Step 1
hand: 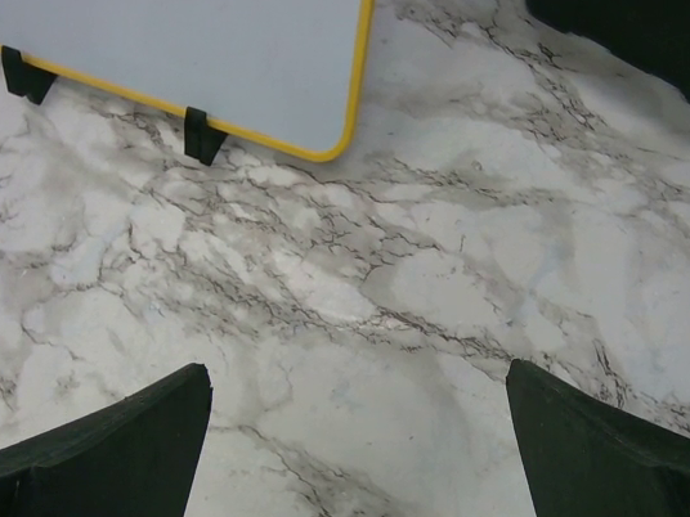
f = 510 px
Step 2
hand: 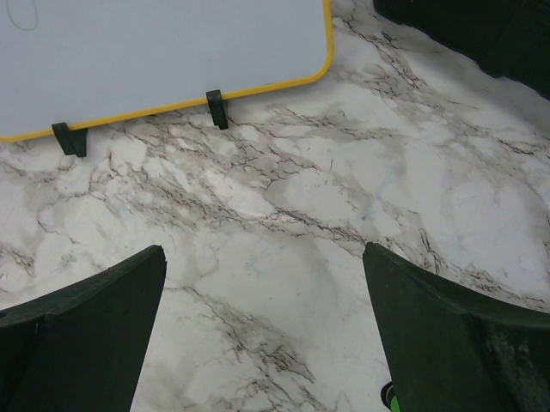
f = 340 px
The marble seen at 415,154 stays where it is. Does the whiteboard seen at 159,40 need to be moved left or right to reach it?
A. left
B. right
B.
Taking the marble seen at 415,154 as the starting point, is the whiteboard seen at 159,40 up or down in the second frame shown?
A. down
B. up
B.
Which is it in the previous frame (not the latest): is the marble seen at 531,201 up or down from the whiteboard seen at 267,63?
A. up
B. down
B.
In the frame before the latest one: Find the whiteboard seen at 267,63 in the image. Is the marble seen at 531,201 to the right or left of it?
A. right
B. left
A.
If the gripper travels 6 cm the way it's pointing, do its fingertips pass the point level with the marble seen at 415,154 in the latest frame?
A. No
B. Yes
A.
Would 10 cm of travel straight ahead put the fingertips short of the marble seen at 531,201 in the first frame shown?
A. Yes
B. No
A.
